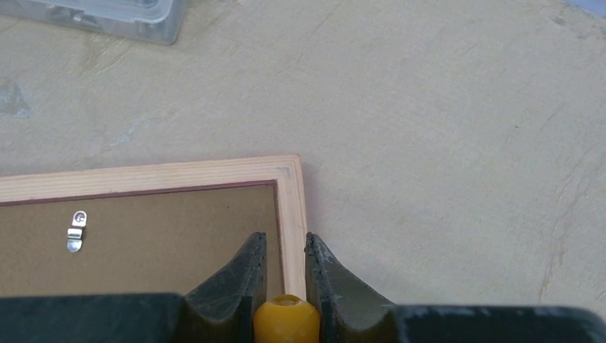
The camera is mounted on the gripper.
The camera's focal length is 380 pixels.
For this image, determine the depth of the point at (x=454, y=149).
Approx. 25 centimetres.
In this photo, does the point at (x=13, y=27) lie less than 11 centimetres from the point the shot was taken from?
No.
Depth of the point at (x=58, y=200) from the viewer?
Approx. 22 centimetres.
What depth does the camera see the point at (x=159, y=23) at?
Approx. 23 centimetres.
Please report the distance between the lens and the point at (x=350, y=79).
Approx. 26 centimetres.
